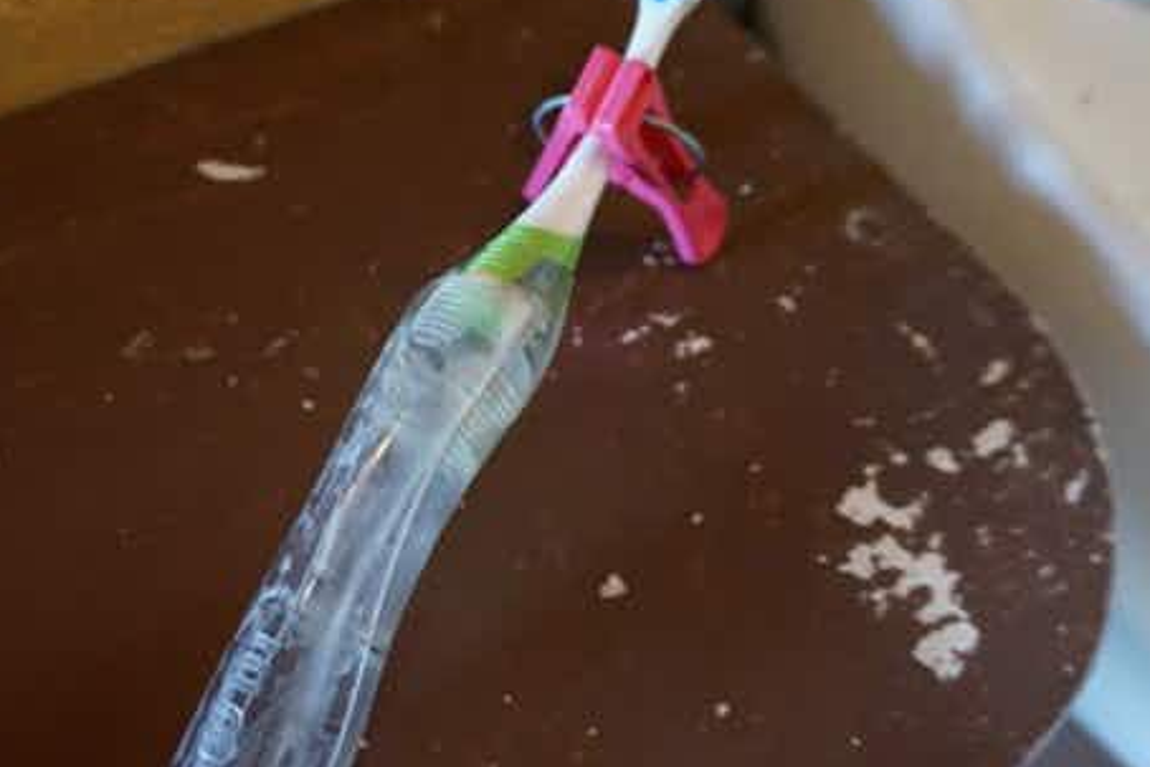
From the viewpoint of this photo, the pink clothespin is 29.9cm away.
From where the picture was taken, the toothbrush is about 27.1cm away.
